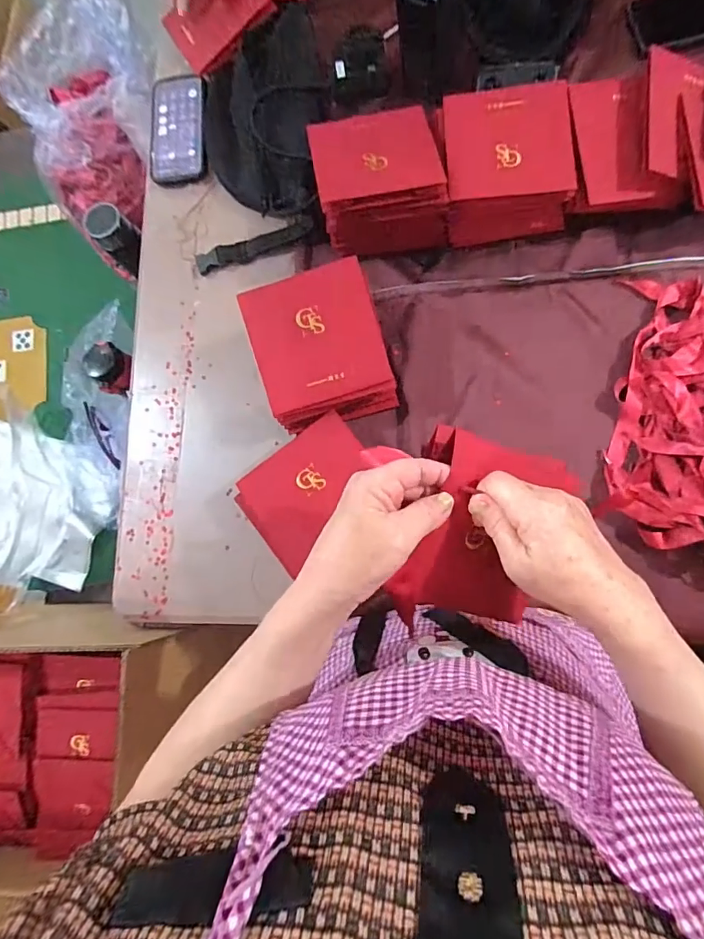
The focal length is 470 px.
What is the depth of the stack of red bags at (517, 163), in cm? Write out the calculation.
Opposite edges: (507, 87), (507, 240)
Physical size parallel to the image plane ≈ 18.5 cm
Size in the image = 240 - 87 = 153 px
Distance from the camera = focal length · physical size / size in the image = 470 · 18.5 / 153 = 56.8 cm
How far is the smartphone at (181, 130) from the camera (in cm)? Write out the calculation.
Opposite edges: (177, 75), (177, 186)
Physical size parallel to the image plane ≈ 15.7 cm
Size in the image = 186 - 75 = 111 px
Distance from the camera = focal length · physical size / size in the image = 470 · 15.7 / 111 = 66.5 cm
